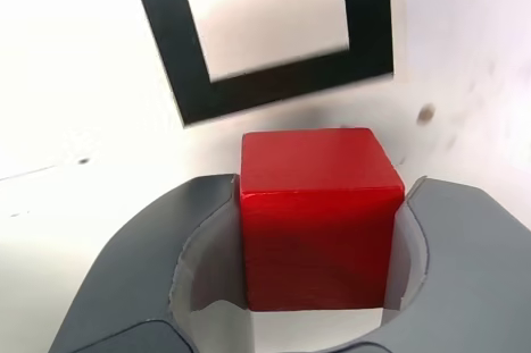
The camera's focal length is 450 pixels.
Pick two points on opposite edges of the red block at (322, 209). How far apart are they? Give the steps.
True size ≈ 5.4 cm
Opposite edges: (320, 129), (325, 307)
Apparent size = √((325 - 320)² + (307 - 129)²) = 178 px
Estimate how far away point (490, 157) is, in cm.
22.1
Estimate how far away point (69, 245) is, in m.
0.243
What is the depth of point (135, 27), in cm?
18.0
